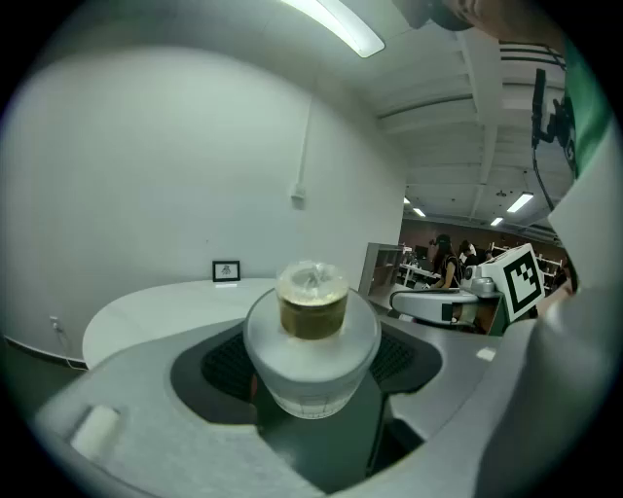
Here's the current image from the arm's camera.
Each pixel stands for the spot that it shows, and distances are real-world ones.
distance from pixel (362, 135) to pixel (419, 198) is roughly four thousand four hundred seventy-six millimetres
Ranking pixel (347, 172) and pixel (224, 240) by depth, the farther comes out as pixel (347, 172).
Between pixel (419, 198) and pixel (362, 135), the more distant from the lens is pixel (419, 198).
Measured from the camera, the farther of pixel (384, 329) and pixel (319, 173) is pixel (319, 173).
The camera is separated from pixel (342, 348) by sixty-five millimetres.
